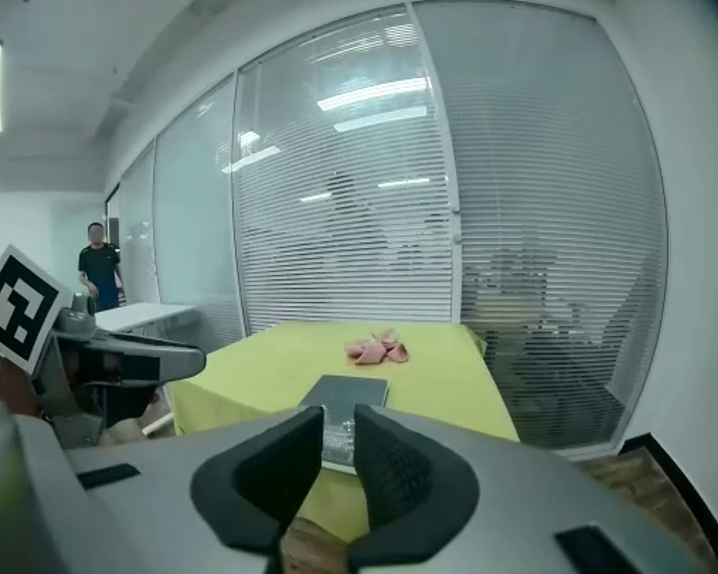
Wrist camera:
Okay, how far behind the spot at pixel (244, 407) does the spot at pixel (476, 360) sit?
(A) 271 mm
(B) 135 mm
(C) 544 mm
B
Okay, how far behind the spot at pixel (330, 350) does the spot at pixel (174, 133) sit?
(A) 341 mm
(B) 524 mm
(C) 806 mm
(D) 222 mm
B
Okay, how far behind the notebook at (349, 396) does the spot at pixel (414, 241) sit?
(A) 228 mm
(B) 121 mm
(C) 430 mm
C
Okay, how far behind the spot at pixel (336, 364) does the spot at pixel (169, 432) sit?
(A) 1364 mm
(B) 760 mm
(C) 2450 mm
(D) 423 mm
D
